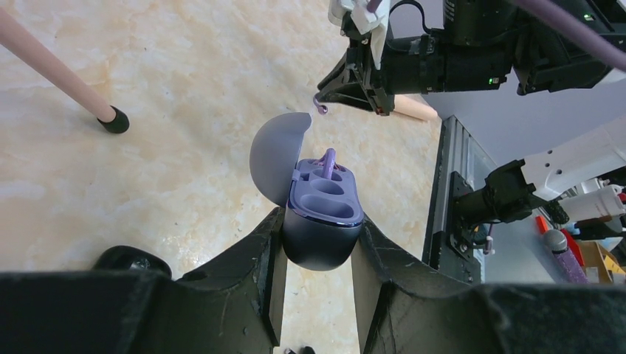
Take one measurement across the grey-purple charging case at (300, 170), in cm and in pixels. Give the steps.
Real span ~ 6.5 cm
Endpoints: (276, 117), (342, 263)
Span in pixels = sqrt((342 - 276)**2 + (263 - 117)**2) = 160 px
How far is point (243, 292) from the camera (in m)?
0.067
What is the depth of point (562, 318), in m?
0.031
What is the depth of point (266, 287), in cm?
9.3
